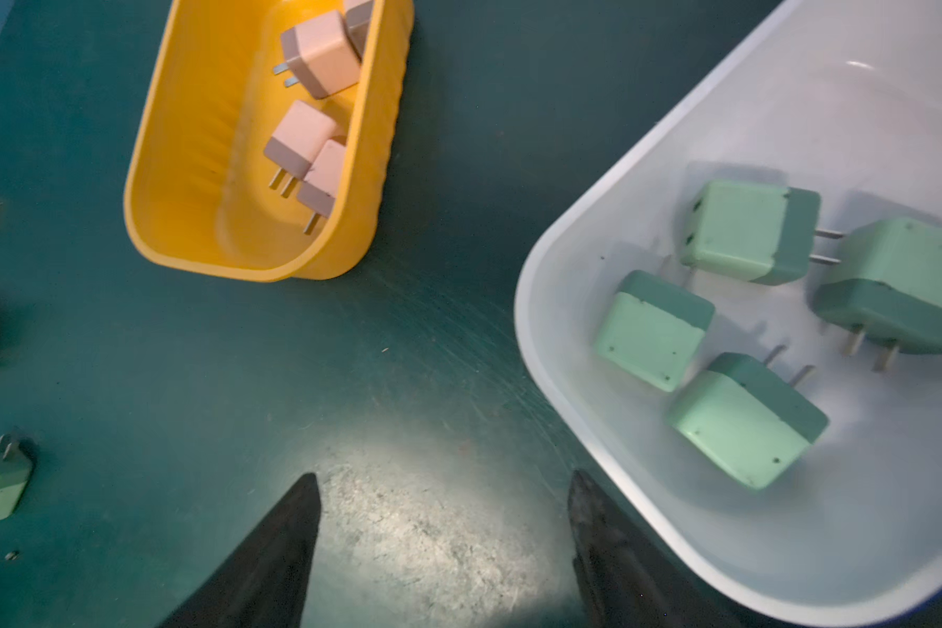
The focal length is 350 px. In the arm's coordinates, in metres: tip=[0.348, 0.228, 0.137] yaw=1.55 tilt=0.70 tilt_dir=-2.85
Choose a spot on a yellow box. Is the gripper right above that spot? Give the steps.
Yellow box: pixel (149, 218)
Going straight down, the gripper lands at: (498, 433)
Offset right in the picture ≈ -0.224 m
Offset up in the picture ≈ 0.127 m
Picture right, in the arm's axes = (cos(yaw), sin(yaw)) = (cos(1.55), sin(1.55)) = (0.021, 1.000)
Picture up, in the arm's axes = (-sin(yaw), cos(yaw)) = (-1.000, 0.021)
Move = offset right × picture right + offset up × picture up = -0.224 × (0.021, 1.000) + 0.127 × (-1.000, 0.021) = (-0.132, -0.221) m
New position = tip + move = (0.348, 0.228) + (-0.132, -0.221) = (0.216, 0.007) m
Distance to move = √((-0.132)² + (-0.221)²) = 0.257 m
Lined up (within 0.02 m)? 0.257 ≥ 0.02, so no
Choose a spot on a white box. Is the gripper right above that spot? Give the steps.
White box: pixel (533, 329)
Going straight down, the gripper lands at: (498, 433)
Offset right in the picture ≈ 0.023 m
Offset up in the picture ≈ 0.050 m
Picture right, in the arm's axes = (cos(yaw), sin(yaw)) = (cos(1.55), sin(1.55)) = (0.021, 1.000)
Picture up, in the arm's axes = (-sin(yaw), cos(yaw)) = (-1.000, 0.021)
Move = offset right × picture right + offset up × picture up = 0.023 × (0.021, 1.000) + 0.050 × (-1.000, 0.021) = (-0.050, 0.024) m
New position = tip + move = (0.348, 0.228) + (-0.050, 0.024) = (0.298, 0.252) m
Distance to move = √((-0.050)² + 0.024²) = 0.055 m
Lined up (within 0.02 m)? 0.055 ≥ 0.02, so no
